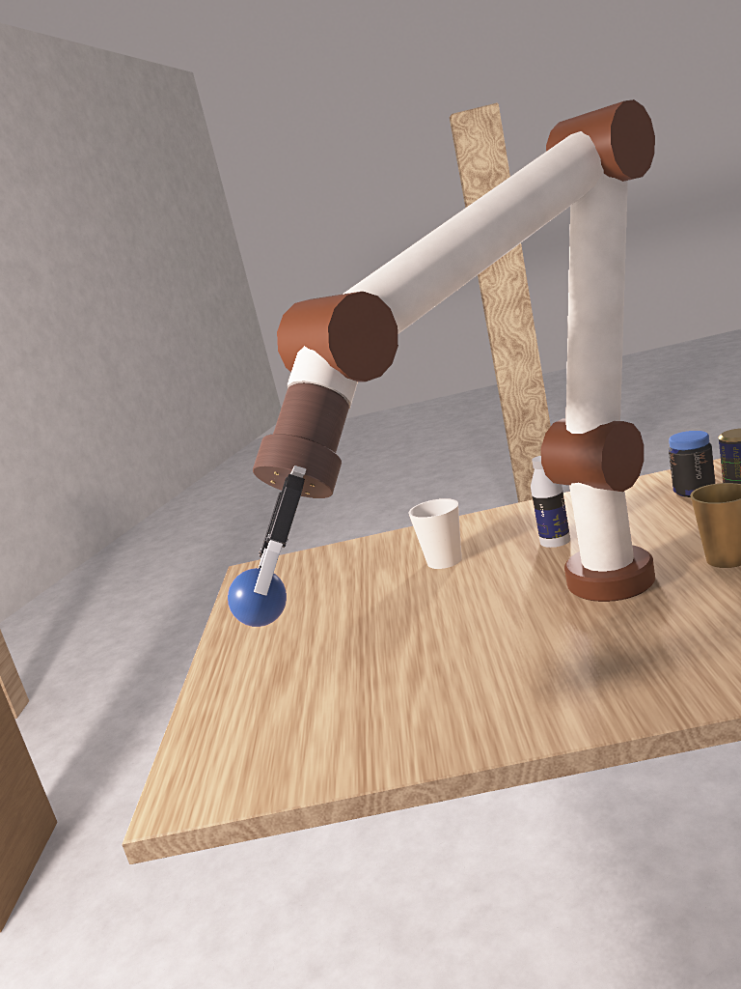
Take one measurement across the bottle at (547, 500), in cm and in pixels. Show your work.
Real size ≈ 4.6 cm
Opposite edges: (534, 503), (563, 498)
Size in the image = √((563 − 534)² + (503 − 498)²) = 29 px
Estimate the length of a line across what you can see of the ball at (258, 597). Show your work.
Real size ≈ 5.5 cm
Opposite edges: (228, 597), (286, 597)
Size in the image = 286 − 228 = 58 px
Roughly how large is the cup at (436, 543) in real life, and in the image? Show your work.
Real size ≈ 11.6 cm
Opposite edges: (432, 500), (439, 568)
Size in the image = √((439 − 432)² + (568 − 500)²) = 68 px
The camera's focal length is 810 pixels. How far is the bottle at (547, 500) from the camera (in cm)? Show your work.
Distance = focal length × real size ÷ size in the image = 810 × 4.6 ÷ 29 = 128.5 cm
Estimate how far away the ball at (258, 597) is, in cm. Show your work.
Distance = focal length × real size ÷ size in the image = 810 × 5.5 ÷ 58 = 76.8 cm
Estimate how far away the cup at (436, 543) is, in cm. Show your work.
Distance = focal length × real size ÷ size in the image = 810 × 11.6 ÷ 68 = 138.2 cm
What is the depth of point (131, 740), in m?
2.261
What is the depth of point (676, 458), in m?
1.343
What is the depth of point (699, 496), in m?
1.121
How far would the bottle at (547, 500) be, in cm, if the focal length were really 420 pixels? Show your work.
Distance = focal length × real size ÷ size in the image = 420 × 4.6 ÷ 29 = 66.6 cm
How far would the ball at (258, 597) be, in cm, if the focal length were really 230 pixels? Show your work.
Distance = focal length × real size ÷ size in the image = 230 × 5.5 ÷ 58 = 21.8 cm
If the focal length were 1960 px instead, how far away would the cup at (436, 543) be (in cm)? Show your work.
Distance = focal length × real size ÷ size in the image = 1960 × 11.6 ÷ 68 = 334.4 cm
